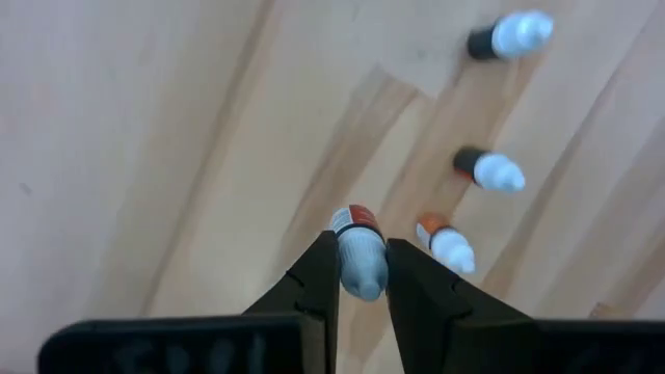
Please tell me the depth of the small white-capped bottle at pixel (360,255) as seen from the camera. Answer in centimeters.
Approx. 9.4 centimeters
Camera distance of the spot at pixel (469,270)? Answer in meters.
Approx. 0.157 meters
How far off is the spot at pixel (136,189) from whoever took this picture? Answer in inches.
Approx. 6.9 inches
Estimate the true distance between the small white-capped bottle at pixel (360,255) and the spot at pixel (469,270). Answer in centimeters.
Approx. 8.6 centimeters
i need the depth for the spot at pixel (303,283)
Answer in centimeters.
Approx. 7.1 centimeters
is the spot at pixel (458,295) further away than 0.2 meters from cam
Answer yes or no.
No
